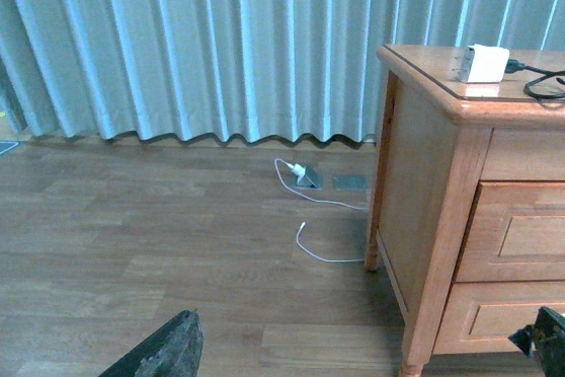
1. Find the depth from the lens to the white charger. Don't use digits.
Forty-five centimetres
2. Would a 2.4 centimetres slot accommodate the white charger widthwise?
No
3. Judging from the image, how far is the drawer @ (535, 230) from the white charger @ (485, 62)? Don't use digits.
Twenty-one centimetres
